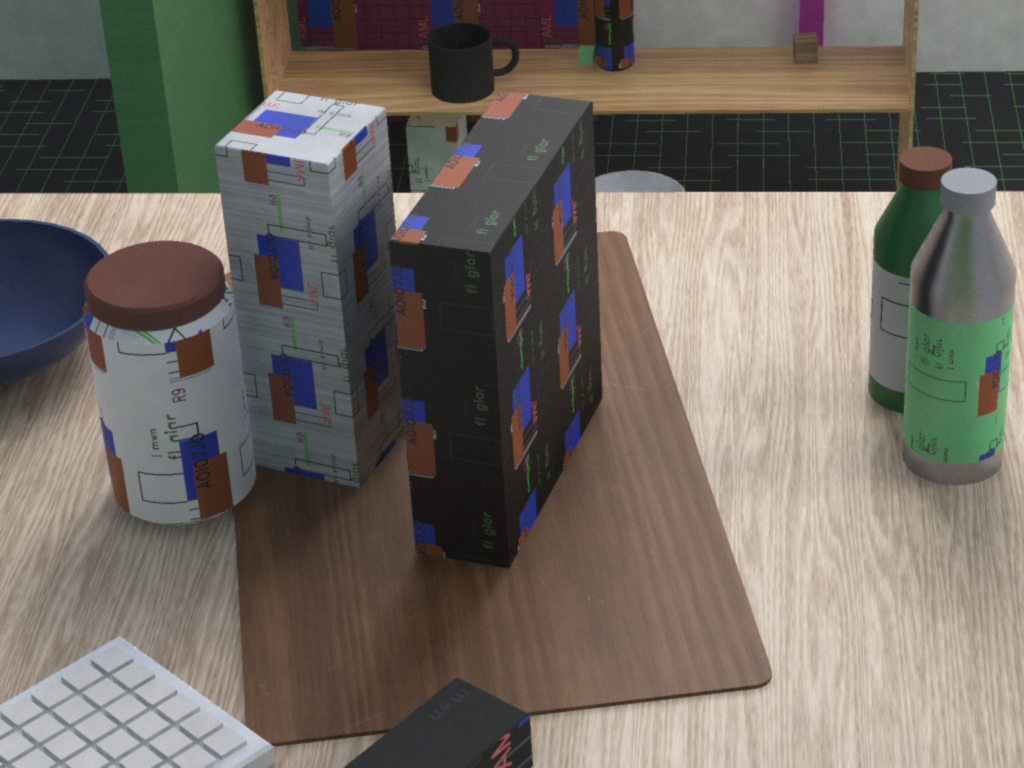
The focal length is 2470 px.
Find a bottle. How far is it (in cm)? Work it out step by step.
Location: (959, 338)
Edge pixels: (908, 323), (1012, 329)
Span in pixels = √((1012 − 908)² + (329 − 323)²) = 104 px
True span ≈ 5.7 cm
Distance = focal length × true span ÷ span in pixels = 2470 × 5.7 ÷ 104 = 135.4 cm
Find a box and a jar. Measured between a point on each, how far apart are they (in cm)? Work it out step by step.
Box: at (499, 325), depth ≈ 129.4 cm
Jar: at (169, 382), depth ≈ 136.3 cm
Difference across the image ≈ 18.5 cm
Depth difference = 136.3 − 129.4 = 6.9 cm
Distance = √(difference across the image² + depth difference²) = √(18.5² + 6.9²) = 19.7 cm
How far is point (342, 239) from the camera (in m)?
1.361
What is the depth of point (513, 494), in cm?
136.0
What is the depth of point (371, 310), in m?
1.413
